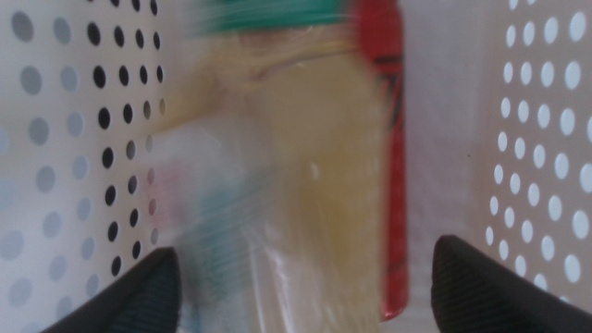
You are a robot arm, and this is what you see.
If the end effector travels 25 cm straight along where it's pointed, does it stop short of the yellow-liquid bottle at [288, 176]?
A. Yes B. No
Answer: B. No
